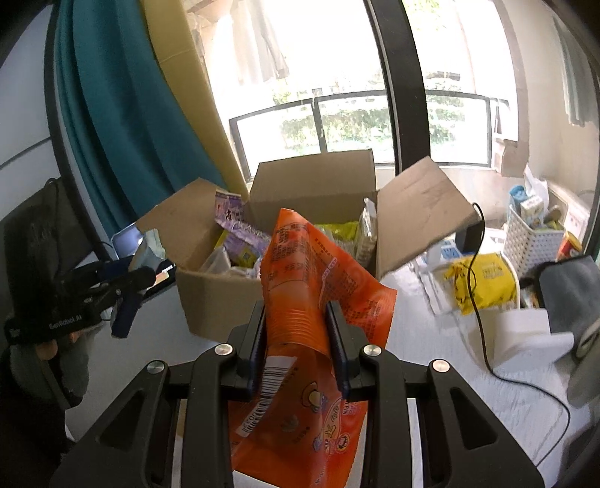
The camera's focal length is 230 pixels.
Which is more close to camera, pixel [336, 434] or pixel [141, 103]?
=> pixel [336, 434]
Camera-to-pixel [265, 410] range in cm? Round it.
=> 7
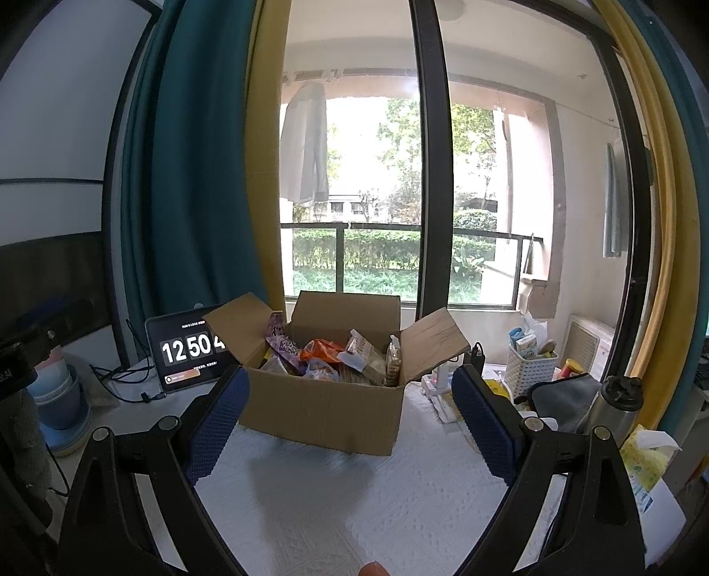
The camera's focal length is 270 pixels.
Which is more close to camera, pixel [325, 140] or pixel [381, 283]?
=> pixel [325, 140]
Camera-to-pixel [290, 147] range in cm? Round it.
=> 135
